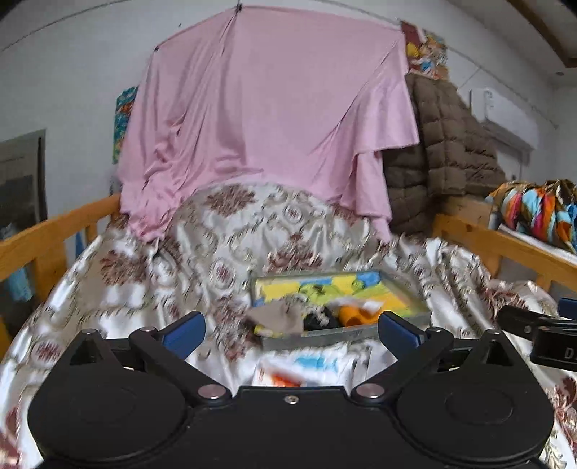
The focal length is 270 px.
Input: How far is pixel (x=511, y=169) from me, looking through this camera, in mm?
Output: 1515 millimetres.
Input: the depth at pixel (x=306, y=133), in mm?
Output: It's 1113 millimetres away.
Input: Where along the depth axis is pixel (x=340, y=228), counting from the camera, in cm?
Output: The depth is 80.0 centimetres.
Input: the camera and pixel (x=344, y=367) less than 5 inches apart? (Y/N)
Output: N.
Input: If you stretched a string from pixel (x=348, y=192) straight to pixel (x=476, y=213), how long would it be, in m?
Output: Best guess: 0.507 metres.
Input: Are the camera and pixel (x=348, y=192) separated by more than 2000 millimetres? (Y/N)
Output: N.
